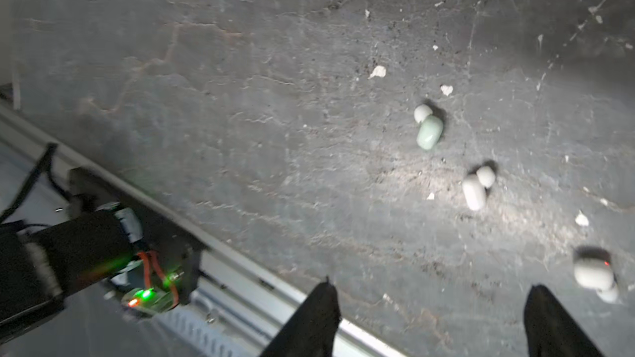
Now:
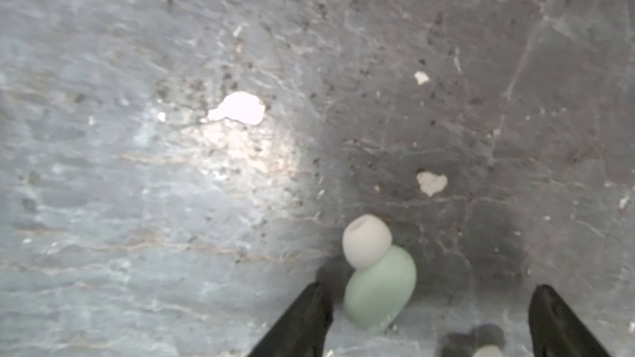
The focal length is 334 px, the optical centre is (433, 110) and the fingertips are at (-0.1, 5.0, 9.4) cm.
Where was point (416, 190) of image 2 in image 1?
[441, 93]
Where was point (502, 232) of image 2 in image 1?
[482, 109]
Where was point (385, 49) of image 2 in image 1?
[421, 39]
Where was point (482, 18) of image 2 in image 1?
[452, 19]
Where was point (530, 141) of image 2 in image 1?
[484, 65]
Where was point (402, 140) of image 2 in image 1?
[432, 73]
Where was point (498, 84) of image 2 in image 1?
[465, 43]
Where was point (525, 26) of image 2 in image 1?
[470, 17]
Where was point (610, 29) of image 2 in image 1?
[507, 9]
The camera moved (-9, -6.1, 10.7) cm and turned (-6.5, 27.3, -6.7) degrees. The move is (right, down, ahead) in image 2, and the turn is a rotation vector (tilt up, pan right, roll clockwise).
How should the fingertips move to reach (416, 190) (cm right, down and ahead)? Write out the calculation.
Same point in image 1: (441, 93)
Lens distortion: small
Without the rotation = (441, 93) rotated by (6.5, -27.3, 6.7) degrees = (275, 41)
Shift in y = 41 − 190 = -149 px
Pixels from centre = 41 − 110 = -69 px
Depth = (focal length × move down − pixels from centre × move ahead) ÷ shift = (334 × (-6.1) − (-69) × 10.7) ÷ (-149) = (-2037.4 − (-738.3)) ÷ (-149) = -1299.1 ÷ (-149) = 8.7 cm
Right of the camera = (x − centre x) × depth ÷ focal length = (416 − 433) × 8.7 ÷ 334 = -0.4 cm
Down from the camera = (y − centre y) × depth ÷ focal length = (190 − 110) × 8.7 ÷ 334 = 2.1 cm
Offset = (right, down, depth) − fingertips = (-0.4, 2.1, 8.7) − (-0.1, 5.0, 9.4) = (-0.3, -2.9, -0.7) cm
Between the fingers? no
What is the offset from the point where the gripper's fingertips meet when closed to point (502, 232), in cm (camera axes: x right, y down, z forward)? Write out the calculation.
Same point in image 1: (482, 109)
Lens distortion: small
Without the rotation = (482, 109) rotated by (6.5, -27.3, 6.7) degrees = (320, 66)
Shift in x = 320 − 502 = -182 px
Pixels from centre = 320 − 433 = -113 px
Depth = (focal length × move right − pixels from centre × move ahead) ÷ shift = (334 × (-9) − (-113) × 10.7) ÷ (-182) = (-3006 − (-1209.1)) ÷ (-182) = -1796.9 ÷ (-182) = 9.9 cm
Right of the camera ≈ 2.1 cm
Down from the camera ≈ 3.4 cm
Offset = (right, down, depth) − fingertips = (2.1, 3.4, 9.9) − (-0.1, 5.0, 9.4) = (2.2, -1.6, 0.5) cm
Between the fingers? maybe
